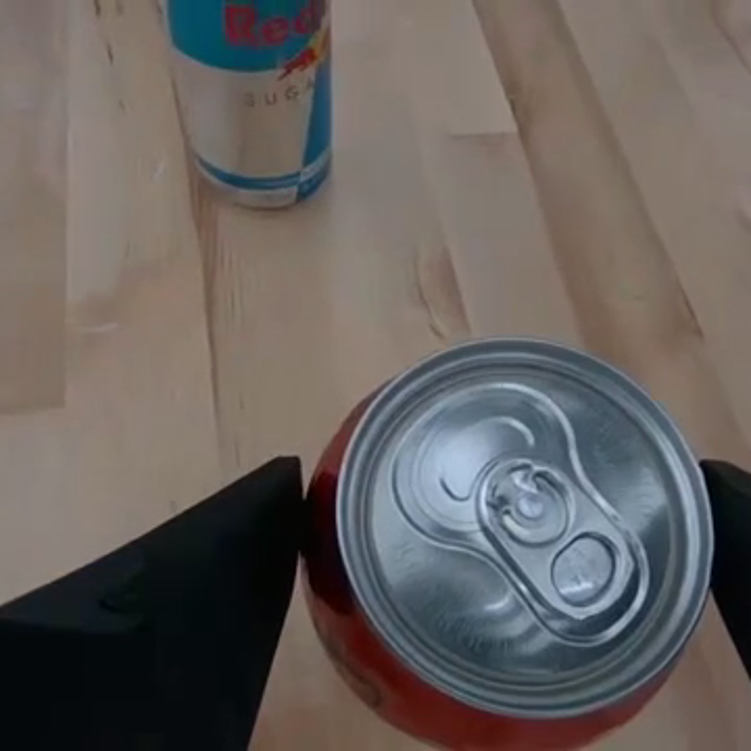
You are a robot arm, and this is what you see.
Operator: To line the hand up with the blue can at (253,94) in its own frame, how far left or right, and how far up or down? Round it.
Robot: Left 7 centimeters, then up 7 centimeters
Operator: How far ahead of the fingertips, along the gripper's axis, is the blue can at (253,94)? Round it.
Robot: About 13 centimeters
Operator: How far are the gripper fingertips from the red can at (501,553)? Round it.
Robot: About 2 centimeters
